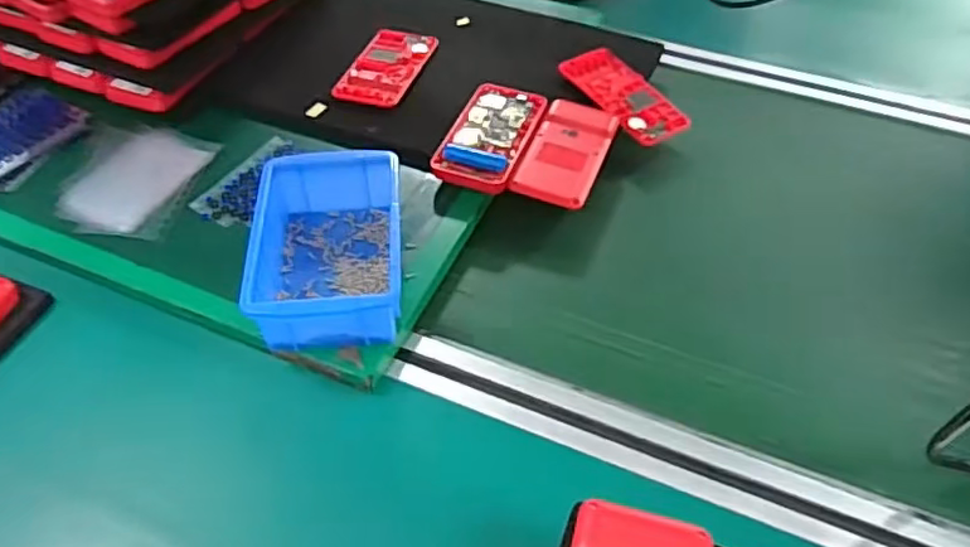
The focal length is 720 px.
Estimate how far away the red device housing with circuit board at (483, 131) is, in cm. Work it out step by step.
Edges: (512, 88), (461, 186)
Real size ~ 9.2 cm
Size in the image = sqrt((512 - 461)**2 + (186 - 88)**2) = 110 px
Distance from the camera = focal length * real size / size in the image = 720 * 9.2 / 110 = 60.2 cm
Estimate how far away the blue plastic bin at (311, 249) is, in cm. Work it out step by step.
Edges: (321, 152), (321, 346)
Real size ~ 13.5 cm
Size in the image = 346 - 152 = 194 px
Distance from the camera = focal length * real size / size in the image = 720 * 13.5 / 194 = 50.1 cm
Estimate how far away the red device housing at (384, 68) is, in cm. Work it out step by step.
Edges: (331, 96), (437, 39)
Real size ~ 11.3 cm
Size in the image = sqrt((437 - 331)**2 + (96 - 39)**2) = 120 px
Distance from the camera = focal length * real size / size in the image = 720 * 11.3 / 120 = 67.8 cm
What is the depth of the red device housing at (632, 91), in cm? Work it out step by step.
Edges: (578, 55), (671, 136)
Real size ~ 11.2 cm
Size in the image = sqrt((671 - 578)**2 + (136 - 55)**2) = 123 px
Distance from the camera = focal length * real size / size in the image = 720 * 11.2 / 123 = 65.6 cm
